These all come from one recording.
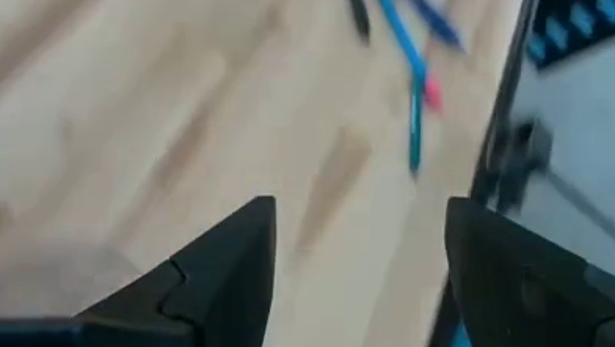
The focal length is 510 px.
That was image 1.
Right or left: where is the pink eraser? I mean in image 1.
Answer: Right
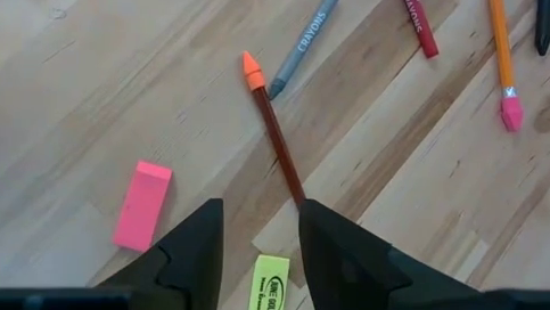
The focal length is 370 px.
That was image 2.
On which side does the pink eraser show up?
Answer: Left
